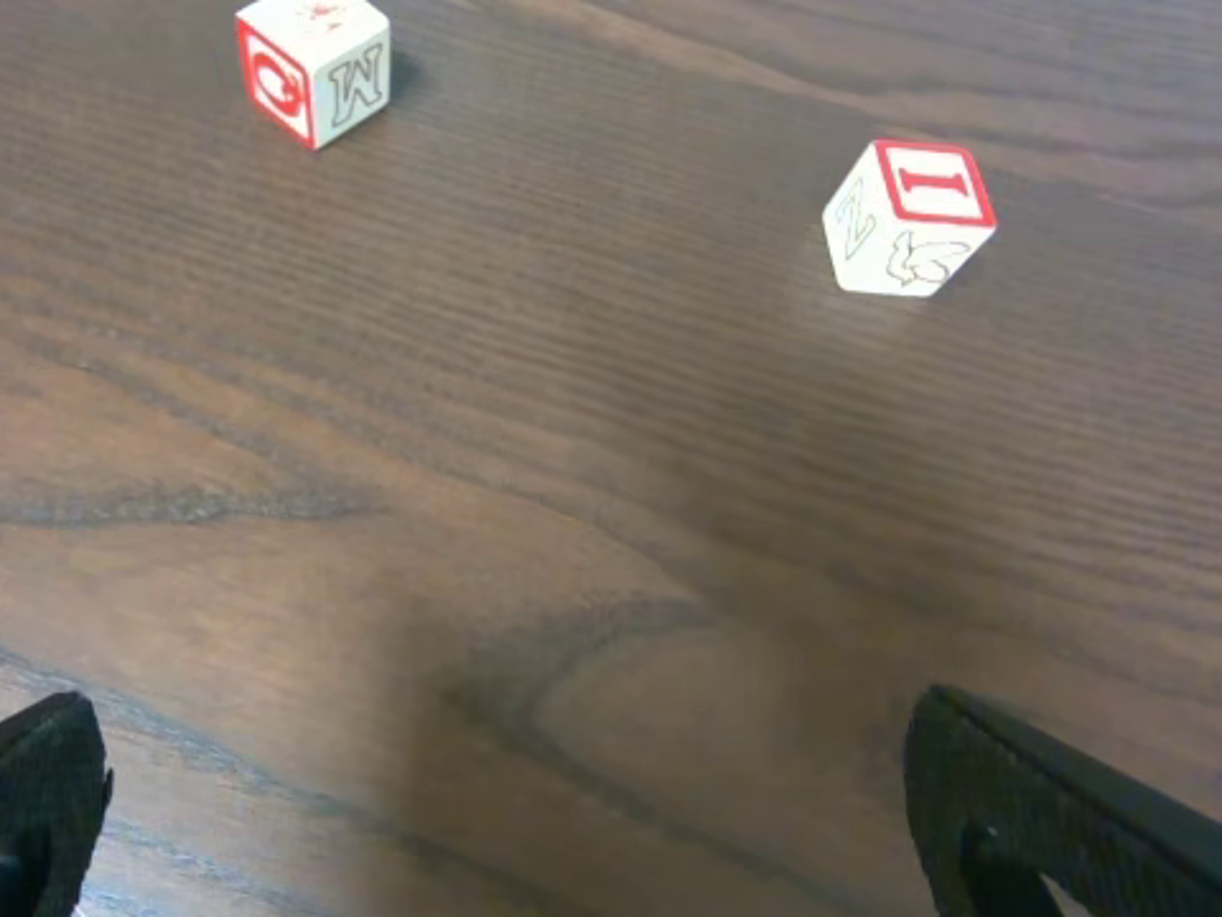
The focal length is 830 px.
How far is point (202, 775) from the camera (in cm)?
16.7
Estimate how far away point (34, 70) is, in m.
0.241
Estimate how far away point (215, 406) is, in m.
0.202
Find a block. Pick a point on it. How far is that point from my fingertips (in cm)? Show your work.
Where the fingertips would meet: pixel (489, 758), depth ~ 9.5 cm
Block: pixel (910, 217), depth ~ 21.3 cm
Forward = object depth - fingertip depth = 21.3 - 9.5 = 11.8 cm
Right of the fingertips ~ 10.9 cm
Down from the fingertips ~ -9.6 cm
Total distance = sqrt(forward**2 + right**2 + down**2) = sqrt(11.8**2 + 10.9**2 + (-9.6)**2) = 18.7 cm
